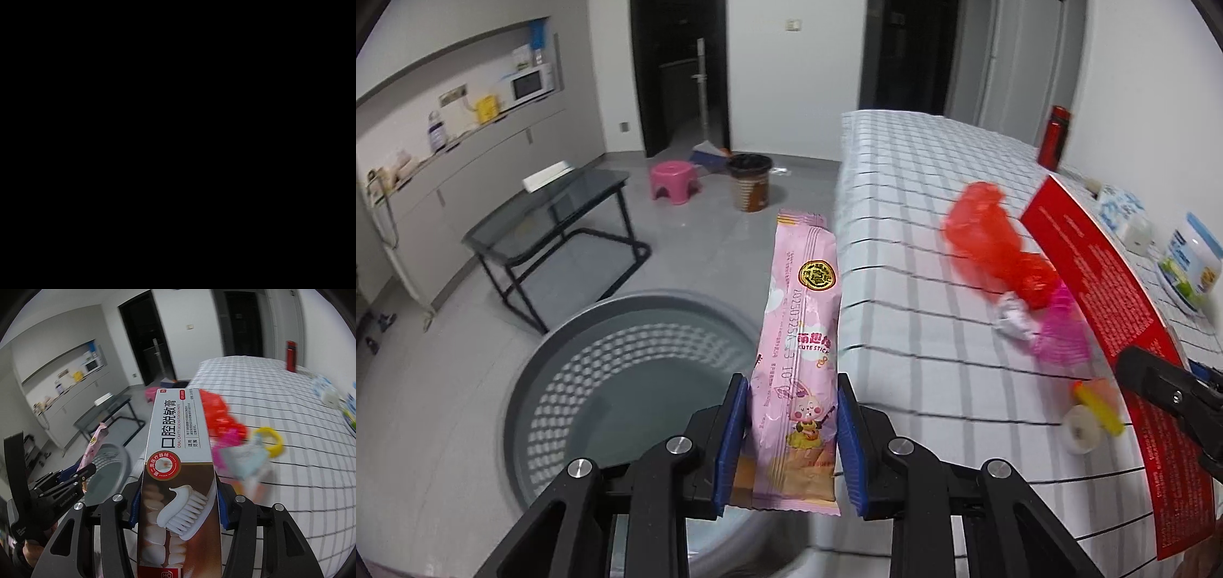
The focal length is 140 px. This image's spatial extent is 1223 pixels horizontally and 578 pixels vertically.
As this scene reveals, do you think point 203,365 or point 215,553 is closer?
point 215,553

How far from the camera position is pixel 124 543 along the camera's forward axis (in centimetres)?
4.8

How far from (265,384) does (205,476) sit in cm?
51.5

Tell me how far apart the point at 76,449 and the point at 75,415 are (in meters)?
0.628

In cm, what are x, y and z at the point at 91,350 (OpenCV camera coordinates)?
(-178.7, -184.6, 189.9)

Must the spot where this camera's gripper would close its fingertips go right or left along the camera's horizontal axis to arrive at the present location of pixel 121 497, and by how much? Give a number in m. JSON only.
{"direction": "left", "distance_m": 0.037}

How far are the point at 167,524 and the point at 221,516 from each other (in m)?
0.034

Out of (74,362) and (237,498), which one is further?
(74,362)

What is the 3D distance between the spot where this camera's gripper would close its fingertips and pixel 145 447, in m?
1.360

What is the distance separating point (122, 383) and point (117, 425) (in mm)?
1444

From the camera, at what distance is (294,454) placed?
205mm

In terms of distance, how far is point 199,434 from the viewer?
115 millimetres

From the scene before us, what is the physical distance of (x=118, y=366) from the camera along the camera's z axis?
2.534 m

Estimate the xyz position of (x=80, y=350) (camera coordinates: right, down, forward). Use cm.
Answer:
(-195.7, -179.4, 170.9)

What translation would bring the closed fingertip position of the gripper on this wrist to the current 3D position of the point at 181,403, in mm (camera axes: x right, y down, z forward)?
(1, -75, 9)

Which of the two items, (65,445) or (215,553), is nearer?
(215,553)

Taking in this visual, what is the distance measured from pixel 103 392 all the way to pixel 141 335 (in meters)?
1.488

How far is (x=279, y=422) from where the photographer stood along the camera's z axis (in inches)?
10.81

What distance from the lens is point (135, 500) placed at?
0.078 meters

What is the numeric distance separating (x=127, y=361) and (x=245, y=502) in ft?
10.582

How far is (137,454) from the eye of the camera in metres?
1.390

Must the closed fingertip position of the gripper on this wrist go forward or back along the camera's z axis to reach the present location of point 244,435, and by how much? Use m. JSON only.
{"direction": "forward", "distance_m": 0.091}

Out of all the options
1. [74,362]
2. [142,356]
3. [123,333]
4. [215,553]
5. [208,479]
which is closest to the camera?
[215,553]

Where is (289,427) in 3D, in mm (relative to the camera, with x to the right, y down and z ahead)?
(272, -33, 255)

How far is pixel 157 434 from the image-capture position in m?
0.114

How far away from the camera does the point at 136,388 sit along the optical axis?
9.406ft

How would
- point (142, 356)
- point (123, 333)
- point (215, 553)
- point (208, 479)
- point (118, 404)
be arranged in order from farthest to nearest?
1. point (142, 356)
2. point (123, 333)
3. point (118, 404)
4. point (208, 479)
5. point (215, 553)
